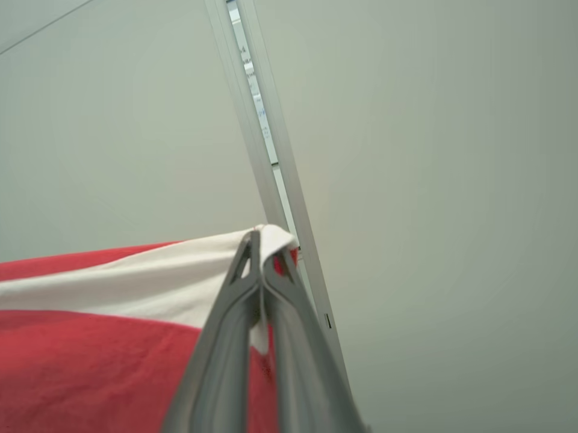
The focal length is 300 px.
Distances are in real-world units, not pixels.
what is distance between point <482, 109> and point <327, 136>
230 mm

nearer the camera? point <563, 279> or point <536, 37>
point <536, 37>

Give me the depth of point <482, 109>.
476 mm

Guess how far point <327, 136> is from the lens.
499 mm

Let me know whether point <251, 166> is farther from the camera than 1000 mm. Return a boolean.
false

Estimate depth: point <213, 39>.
480 mm

